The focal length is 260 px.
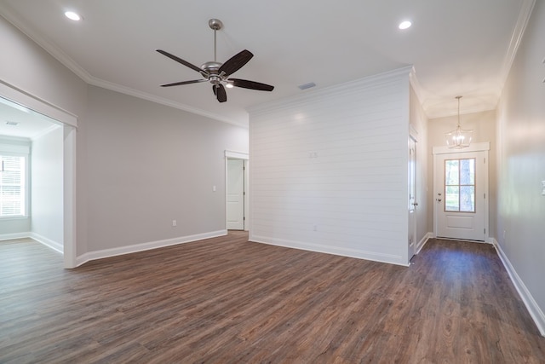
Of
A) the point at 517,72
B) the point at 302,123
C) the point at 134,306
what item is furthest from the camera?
the point at 302,123

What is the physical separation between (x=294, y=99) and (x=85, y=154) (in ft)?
13.1

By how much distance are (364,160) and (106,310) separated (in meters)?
4.21

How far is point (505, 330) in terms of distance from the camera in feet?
7.56

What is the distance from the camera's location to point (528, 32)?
110 inches

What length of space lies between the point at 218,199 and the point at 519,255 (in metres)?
5.67

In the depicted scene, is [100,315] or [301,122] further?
[301,122]

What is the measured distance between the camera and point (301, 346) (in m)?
2.07

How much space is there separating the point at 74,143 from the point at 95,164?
1.90ft

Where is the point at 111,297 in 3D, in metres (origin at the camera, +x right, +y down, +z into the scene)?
(-1.86, 1.33, 2.95)

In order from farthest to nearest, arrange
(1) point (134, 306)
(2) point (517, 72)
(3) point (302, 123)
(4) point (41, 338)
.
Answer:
(3) point (302, 123) → (2) point (517, 72) → (1) point (134, 306) → (4) point (41, 338)

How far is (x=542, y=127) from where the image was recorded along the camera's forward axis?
7.54ft

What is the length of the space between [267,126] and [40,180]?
5851 millimetres

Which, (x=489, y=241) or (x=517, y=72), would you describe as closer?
(x=517, y=72)

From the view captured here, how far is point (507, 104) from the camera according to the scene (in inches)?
164

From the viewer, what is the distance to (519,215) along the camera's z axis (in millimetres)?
3207

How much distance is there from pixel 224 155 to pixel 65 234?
3.77 metres

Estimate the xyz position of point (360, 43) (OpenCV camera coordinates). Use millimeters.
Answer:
(1167, -1838, 3391)

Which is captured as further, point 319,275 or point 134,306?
point 319,275

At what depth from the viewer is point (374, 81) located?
4.40 metres

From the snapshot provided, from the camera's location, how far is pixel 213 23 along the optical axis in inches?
116

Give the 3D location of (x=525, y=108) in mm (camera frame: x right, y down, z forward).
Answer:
(2872, -830, 2902)

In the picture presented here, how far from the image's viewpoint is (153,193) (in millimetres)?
5328
